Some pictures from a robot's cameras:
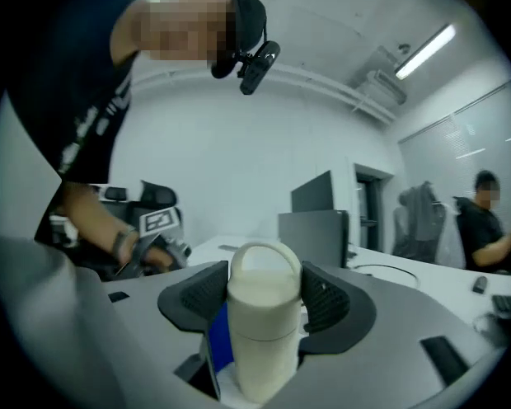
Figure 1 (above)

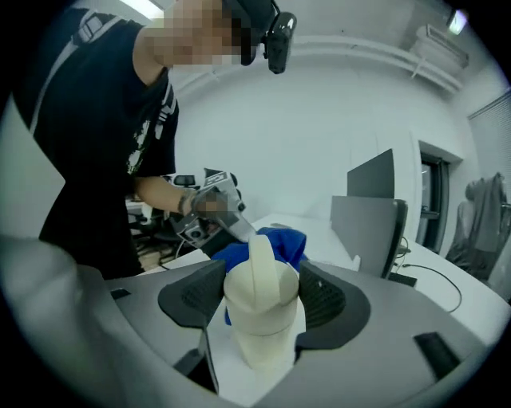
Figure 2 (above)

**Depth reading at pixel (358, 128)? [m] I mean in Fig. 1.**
approximately 1.43 m

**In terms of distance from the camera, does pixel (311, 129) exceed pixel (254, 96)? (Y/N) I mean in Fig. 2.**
N

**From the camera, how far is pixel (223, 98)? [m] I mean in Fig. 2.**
approximately 1.58 m

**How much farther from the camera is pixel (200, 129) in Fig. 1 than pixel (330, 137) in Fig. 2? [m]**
0.24 m

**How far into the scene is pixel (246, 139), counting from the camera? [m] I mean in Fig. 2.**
approximately 1.47 m

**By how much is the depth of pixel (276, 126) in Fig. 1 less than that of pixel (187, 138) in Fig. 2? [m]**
0.62 m

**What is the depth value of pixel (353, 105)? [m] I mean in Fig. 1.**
approximately 1.45 m

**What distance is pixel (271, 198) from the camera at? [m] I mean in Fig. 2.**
approximately 1.40 m

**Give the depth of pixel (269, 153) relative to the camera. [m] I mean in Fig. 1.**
approximately 1.34 m

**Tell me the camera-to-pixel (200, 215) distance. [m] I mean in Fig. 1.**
approximately 1.31 m

